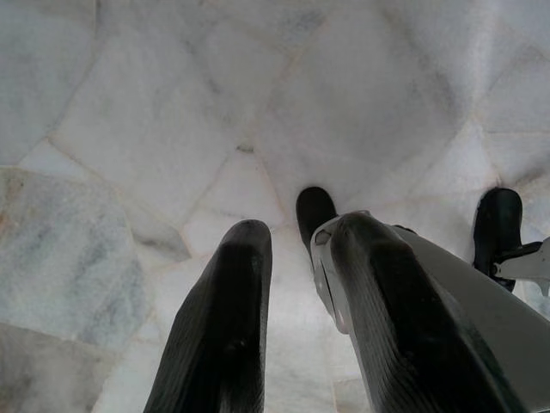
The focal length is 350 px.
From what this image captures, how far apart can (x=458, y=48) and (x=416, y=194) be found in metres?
0.27

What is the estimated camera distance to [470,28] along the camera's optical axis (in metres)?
0.62

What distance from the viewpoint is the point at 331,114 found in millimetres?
639

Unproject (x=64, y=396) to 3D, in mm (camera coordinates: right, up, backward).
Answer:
(-453, -406, -736)

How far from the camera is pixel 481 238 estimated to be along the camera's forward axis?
0.63 metres

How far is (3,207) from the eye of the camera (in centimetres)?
71.0

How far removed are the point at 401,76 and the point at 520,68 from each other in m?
0.21

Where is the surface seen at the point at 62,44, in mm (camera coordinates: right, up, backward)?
(-415, 310, -667)

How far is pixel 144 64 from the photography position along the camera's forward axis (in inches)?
25.88

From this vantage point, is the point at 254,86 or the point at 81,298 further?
the point at 81,298

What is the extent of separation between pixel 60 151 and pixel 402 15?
0.70 meters

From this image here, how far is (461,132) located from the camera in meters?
0.63

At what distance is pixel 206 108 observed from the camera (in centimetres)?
65.5

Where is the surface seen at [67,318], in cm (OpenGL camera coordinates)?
(-43.8, -23.6, -72.0)

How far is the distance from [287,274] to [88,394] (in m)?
0.50

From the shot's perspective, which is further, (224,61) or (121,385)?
(121,385)

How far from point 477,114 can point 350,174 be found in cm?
25.2

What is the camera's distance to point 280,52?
635 millimetres

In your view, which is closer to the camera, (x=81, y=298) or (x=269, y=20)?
(x=269, y=20)

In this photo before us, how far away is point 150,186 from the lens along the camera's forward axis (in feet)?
2.23

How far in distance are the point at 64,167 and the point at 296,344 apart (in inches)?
22.75
